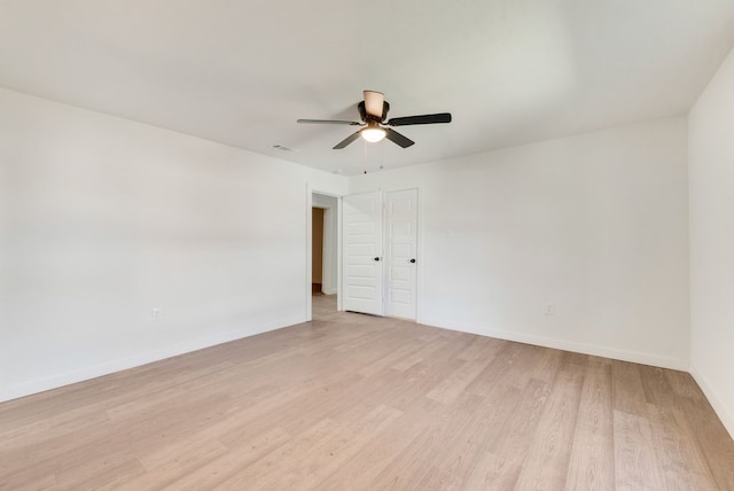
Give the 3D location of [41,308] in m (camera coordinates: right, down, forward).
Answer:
(-2.81, 0.54, 2.64)

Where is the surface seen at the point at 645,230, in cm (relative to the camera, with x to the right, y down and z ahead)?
(288, -16, 317)

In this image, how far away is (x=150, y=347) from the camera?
329 cm

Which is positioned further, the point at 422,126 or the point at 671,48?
the point at 422,126

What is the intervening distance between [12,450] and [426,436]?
8.41 ft

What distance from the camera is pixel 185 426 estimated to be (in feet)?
6.94

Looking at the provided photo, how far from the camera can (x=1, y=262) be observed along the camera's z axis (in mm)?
2473

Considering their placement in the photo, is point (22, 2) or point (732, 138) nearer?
point (22, 2)

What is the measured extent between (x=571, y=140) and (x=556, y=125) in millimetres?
485

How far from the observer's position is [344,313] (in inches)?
217

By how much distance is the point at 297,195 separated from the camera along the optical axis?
4805 millimetres

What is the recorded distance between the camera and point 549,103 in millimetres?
2781

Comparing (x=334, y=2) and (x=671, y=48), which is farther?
(x=671, y=48)

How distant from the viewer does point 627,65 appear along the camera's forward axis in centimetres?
220

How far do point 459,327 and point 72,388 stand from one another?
4.30 m

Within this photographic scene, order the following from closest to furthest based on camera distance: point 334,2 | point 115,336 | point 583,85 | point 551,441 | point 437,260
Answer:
point 334,2 < point 551,441 < point 583,85 < point 115,336 < point 437,260

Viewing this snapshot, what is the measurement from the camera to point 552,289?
3.71m

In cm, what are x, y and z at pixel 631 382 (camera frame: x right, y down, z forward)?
(239, 124, 277)

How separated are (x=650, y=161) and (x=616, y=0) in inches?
88.7

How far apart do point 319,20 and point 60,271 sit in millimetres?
3063

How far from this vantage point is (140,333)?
321 cm

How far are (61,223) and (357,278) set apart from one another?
3.90m

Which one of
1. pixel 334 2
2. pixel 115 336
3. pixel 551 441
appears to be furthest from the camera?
pixel 115 336
